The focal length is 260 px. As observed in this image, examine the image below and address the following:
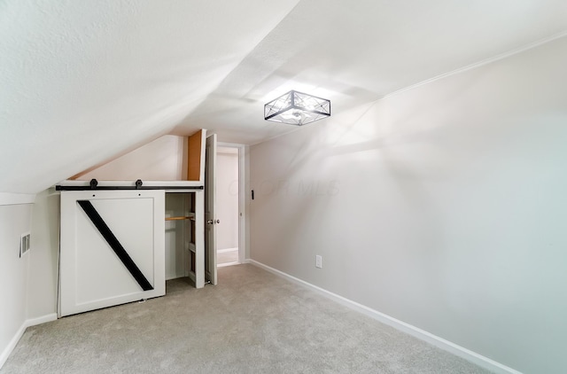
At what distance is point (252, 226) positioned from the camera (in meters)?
4.48

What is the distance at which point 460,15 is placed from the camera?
1.31 metres

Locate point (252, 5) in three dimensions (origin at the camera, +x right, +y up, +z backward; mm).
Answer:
(-101, 601, -859)

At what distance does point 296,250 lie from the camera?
3.52 metres

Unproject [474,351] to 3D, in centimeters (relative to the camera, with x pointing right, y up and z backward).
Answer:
(136, -117, -184)

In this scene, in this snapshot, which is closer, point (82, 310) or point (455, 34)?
point (455, 34)

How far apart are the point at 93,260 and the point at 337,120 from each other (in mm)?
2993

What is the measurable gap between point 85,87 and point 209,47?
1.55 feet

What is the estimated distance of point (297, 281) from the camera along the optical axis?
3.46m

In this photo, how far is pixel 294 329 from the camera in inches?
90.3

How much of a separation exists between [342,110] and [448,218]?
1487 mm

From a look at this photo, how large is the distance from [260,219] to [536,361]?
11.0 feet

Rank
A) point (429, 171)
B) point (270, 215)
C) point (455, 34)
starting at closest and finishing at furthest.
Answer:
point (455, 34) → point (429, 171) → point (270, 215)

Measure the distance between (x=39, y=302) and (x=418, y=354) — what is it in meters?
3.34

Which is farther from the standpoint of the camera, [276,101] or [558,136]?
[276,101]

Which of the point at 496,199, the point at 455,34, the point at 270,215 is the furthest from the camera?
the point at 270,215

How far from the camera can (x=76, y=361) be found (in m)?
1.85

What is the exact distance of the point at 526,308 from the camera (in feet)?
5.37

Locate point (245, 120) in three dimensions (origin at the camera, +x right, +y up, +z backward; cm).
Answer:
(-46, 80, -313)

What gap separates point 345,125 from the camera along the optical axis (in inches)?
112

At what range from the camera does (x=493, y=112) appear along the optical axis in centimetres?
178

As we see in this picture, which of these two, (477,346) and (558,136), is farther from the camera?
(477,346)

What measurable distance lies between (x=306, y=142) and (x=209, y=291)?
2.23 m
